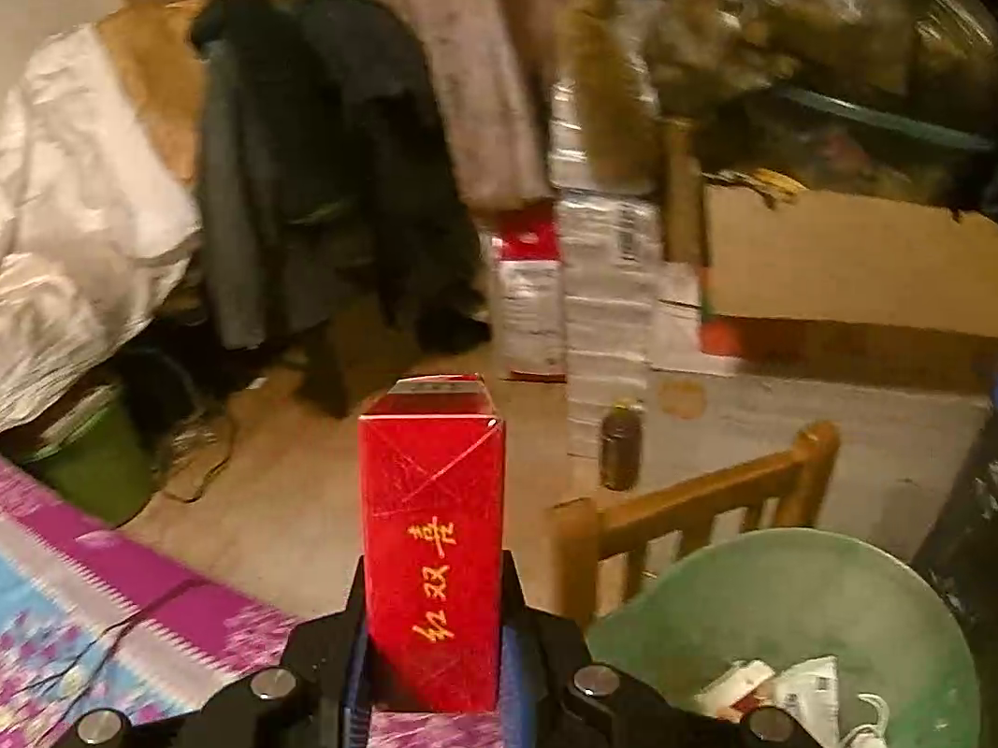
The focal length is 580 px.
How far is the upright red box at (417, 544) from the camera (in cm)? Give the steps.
Actual size ≈ 2.2 cm
Edges: (363, 544), (501, 544)
Size in pixels = 501 − 363 = 138 px
Distance from the camera = focal length × actual size / size in pixels = 580 × 2.2 / 138 = 9.2 cm
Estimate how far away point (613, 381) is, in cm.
102.5
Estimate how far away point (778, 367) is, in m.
0.602
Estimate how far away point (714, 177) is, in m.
0.508
